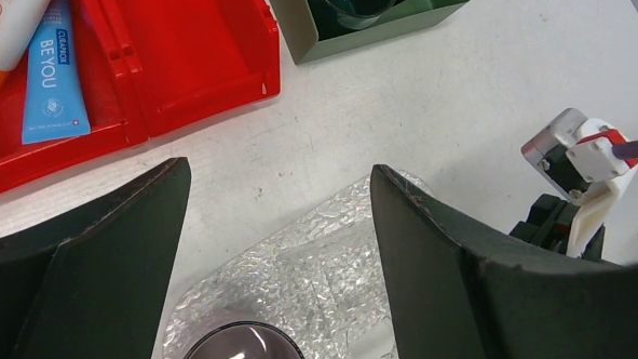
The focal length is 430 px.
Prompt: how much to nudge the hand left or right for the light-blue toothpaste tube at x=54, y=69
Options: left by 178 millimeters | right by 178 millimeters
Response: left by 178 millimeters

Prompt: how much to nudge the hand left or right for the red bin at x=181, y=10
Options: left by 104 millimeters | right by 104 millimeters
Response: left by 104 millimeters

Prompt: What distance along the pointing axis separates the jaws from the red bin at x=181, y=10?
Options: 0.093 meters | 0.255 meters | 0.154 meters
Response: 0.255 meters

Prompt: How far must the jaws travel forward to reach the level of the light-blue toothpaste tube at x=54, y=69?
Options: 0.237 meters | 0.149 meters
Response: 0.149 meters

